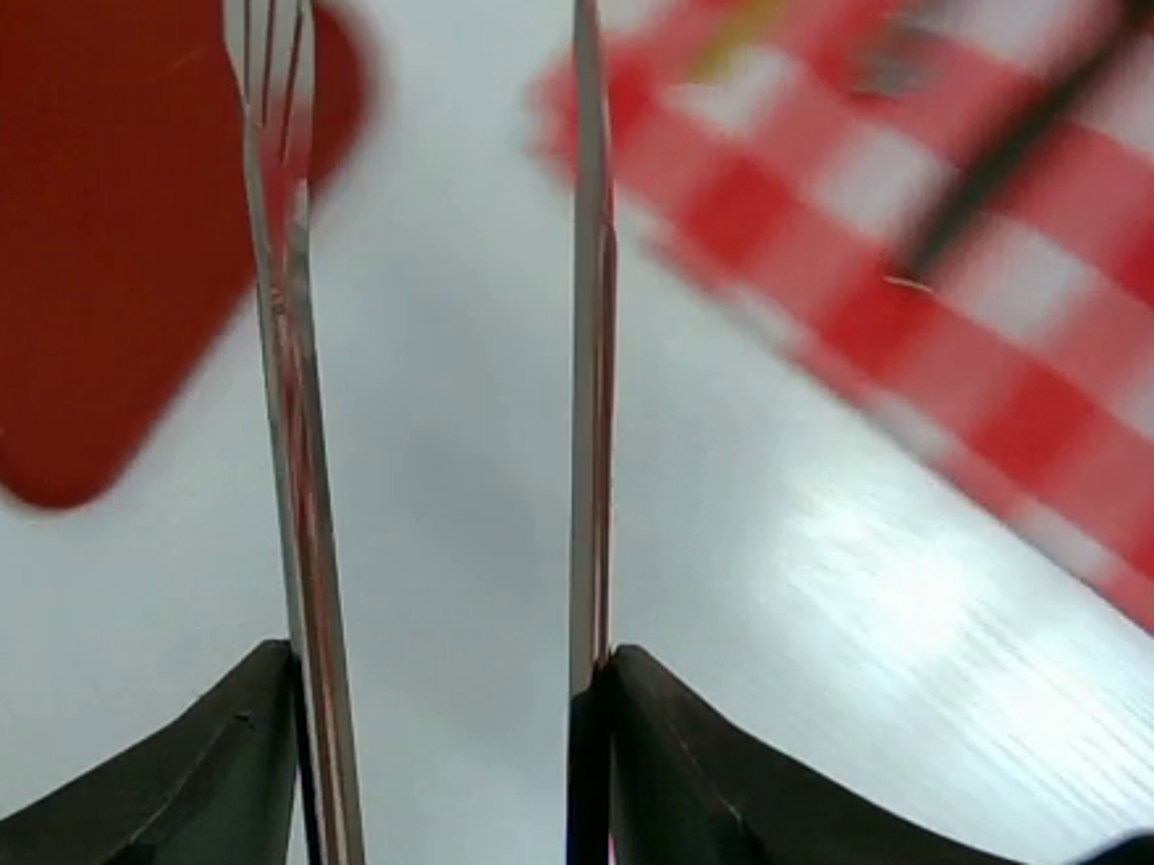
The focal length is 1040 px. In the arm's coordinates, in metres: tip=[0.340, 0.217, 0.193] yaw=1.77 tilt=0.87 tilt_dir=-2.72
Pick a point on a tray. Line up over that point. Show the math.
Tray: pixel (9, 190)
Going straight down, the gripper lands at: (609, 575)
Offset right in the picture: about -0.230 m
Offset up in the picture: about 0.148 m
Picture right, in the arm's axes = (cos(yaw), sin(yaw)) = (cos(1.77), sin(1.77)) = (-0.198, 0.980)
Picture up, in the arm's axes = (-sin(yaw), cos(yaw)) = (-0.980, -0.198)
Move = offset right * picture right + offset up * picture up = -0.230 * (-0.198, 0.980) + 0.148 * (-0.980, -0.198) = (-0.100, -0.255) m
New position = tip + move = (0.340, 0.217) + (-0.100, -0.255) = (0.240, -0.038) m
Length of the move = sqrt((-0.100)^2 + (-0.255)^2) = 0.274 m
Already lined up (within 0.02 m)? 0.274 >= 0.02, so no
